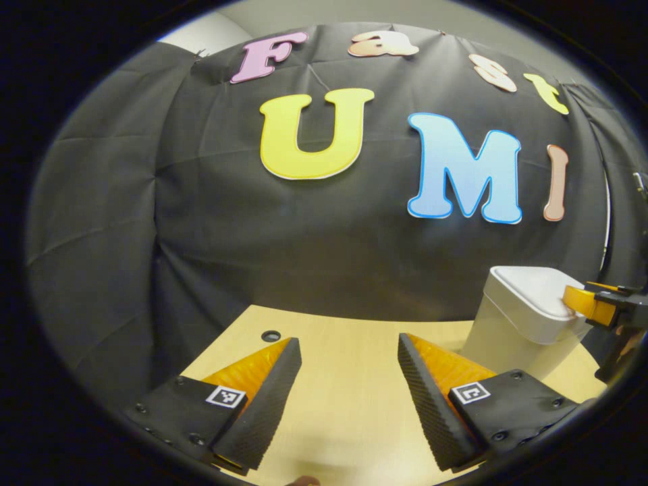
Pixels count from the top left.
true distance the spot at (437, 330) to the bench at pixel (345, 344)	29.7 centimeters
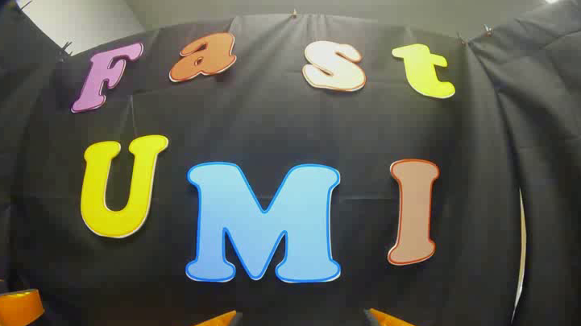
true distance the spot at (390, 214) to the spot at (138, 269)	63.7 centimeters
